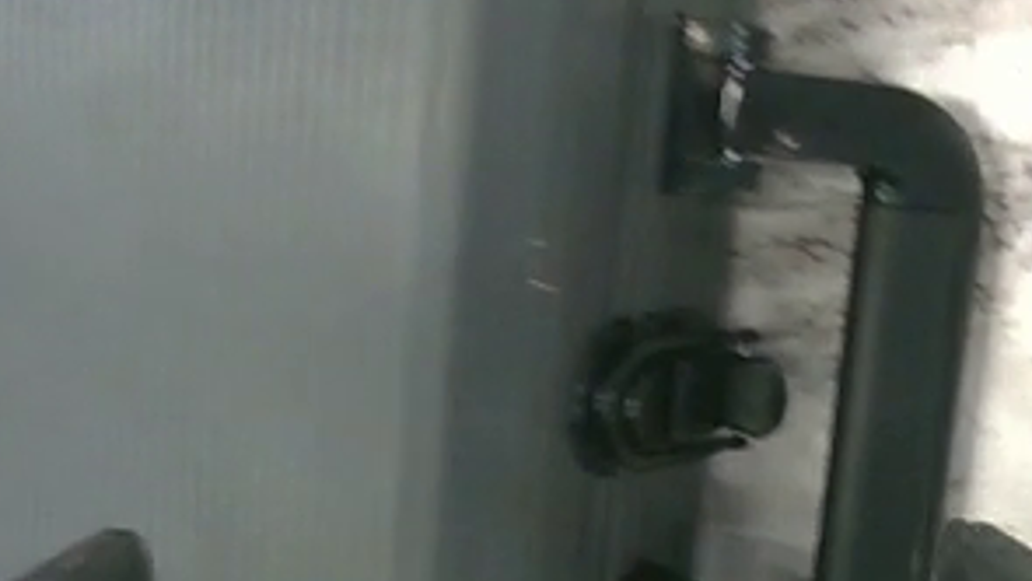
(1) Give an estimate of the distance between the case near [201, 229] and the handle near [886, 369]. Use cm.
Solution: approximately 14.8 cm
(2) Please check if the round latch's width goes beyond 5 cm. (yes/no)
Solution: no
